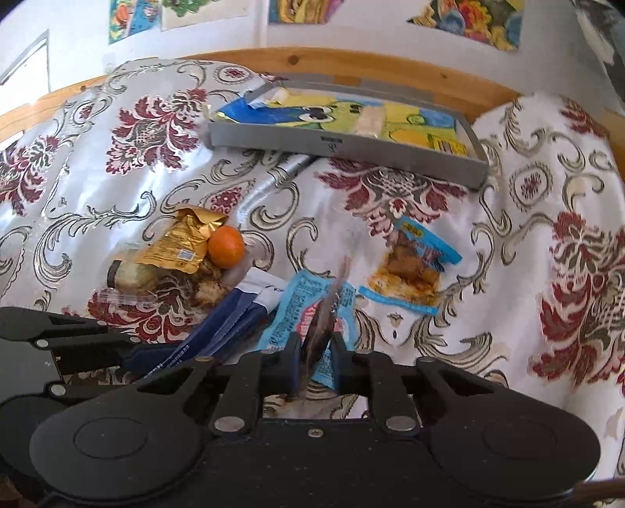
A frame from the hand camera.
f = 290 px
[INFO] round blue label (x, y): Can't see any round blue label
[INFO] the point at (x=361, y=120) camera distance: 34.8 cm
[INFO] grey tray position in the image: (x=351, y=150)
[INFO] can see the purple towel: Nope
